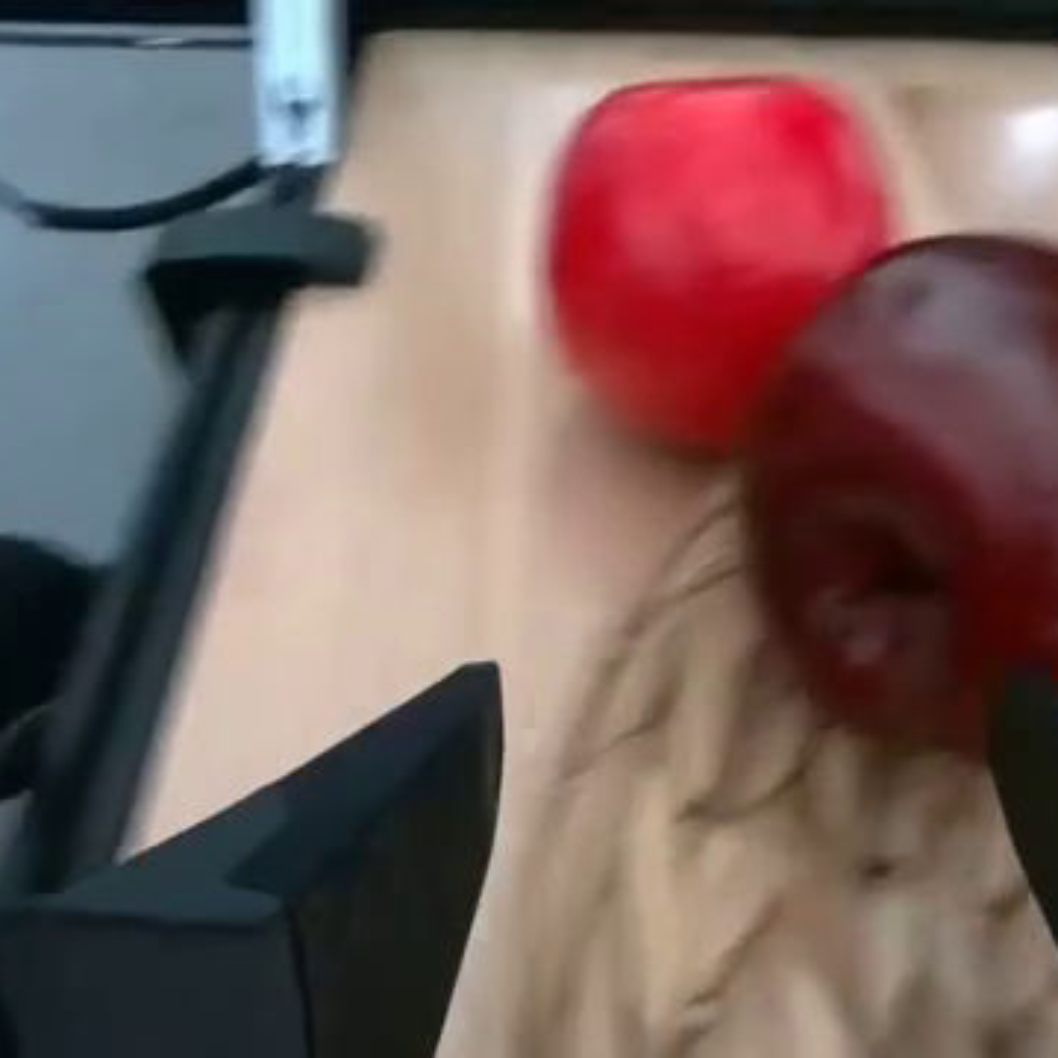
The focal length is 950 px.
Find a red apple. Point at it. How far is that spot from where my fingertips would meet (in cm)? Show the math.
Where the fingertips would meet: at (765, 693), depth: about 10.9 cm
Red apple: at (718, 195), depth: about 17.9 cm
Forward = object depth - fingertip depth = 17.9 - 10.9 = 7.0 cm
Right of the fingertips: about -0.2 cm
Down from the fingertips: about -8.2 cm
Straight-line distance = sqrt(forward^2 + right^2 + down^2) = sqrt(7.0^2 + (-0.2)^2 + (-8.2)^2) = 10.8 cm
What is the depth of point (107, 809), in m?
0.16
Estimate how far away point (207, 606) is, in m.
0.19
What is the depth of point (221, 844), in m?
0.06
